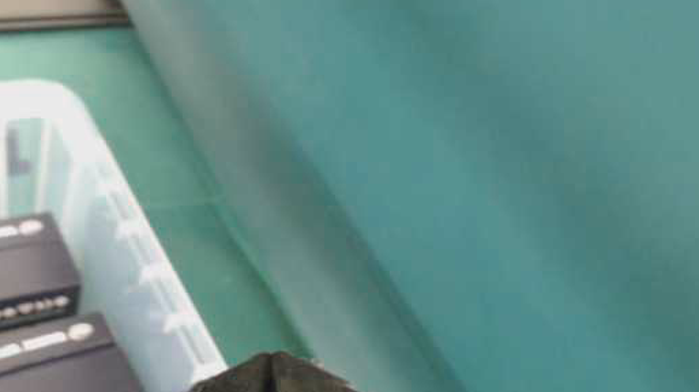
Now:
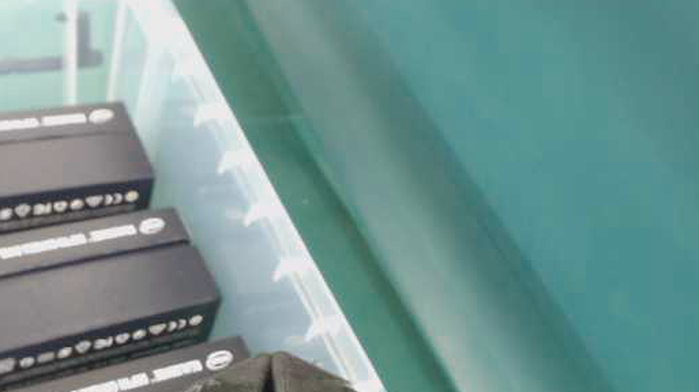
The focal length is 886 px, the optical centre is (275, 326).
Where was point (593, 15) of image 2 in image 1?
[472, 121]
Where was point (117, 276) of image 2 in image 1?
[49, 382]
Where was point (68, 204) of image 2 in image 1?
[1, 313]
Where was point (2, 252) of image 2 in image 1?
out of view
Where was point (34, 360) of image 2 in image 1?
out of view
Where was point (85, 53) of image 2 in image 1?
[14, 164]
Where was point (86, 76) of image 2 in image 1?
[15, 185]
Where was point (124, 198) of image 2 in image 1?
[54, 303]
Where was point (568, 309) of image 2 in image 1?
[468, 379]
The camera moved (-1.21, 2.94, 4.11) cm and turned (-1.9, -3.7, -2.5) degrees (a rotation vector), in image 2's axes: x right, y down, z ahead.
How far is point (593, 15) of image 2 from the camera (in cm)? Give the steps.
Match in image 1: (472, 121)
Lens distortion: small
With the camera's turn undone = (472, 121) rotated by (1.9, 3.7, 2.5) degrees = (545, 96)
Parallax in y = 96 - 15 = 81 px
Pixels from centre = 96 - 326 = -230 px
Depth = (focal length * move down - pixels from centre * move ahead) / parallax = (886 * 2.94 - (-230) * 4.11) / 81 = (2604.84 - (-945.3)) / 81 = 3550.14 / 81 = 43.8 cm
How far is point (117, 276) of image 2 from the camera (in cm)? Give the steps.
Match in image 1: (49, 382)
Lens distortion: small
With the camera's turn undone = (49, 382) rotated by (1.9, 3.7, 2.5) degrees = (108, 343)
Parallax in y = 343 - 276 = 67 px
Pixels from centre = 343 - 326 = 17 px
Depth = (focal length * move down - pixels from centre * move ahead) / parallax = (886 * 2.94 - 17 * 4.11) / 67 = (2604.84 - 69.87) / 67 = 2534.97 / 67 = 37.8 cm
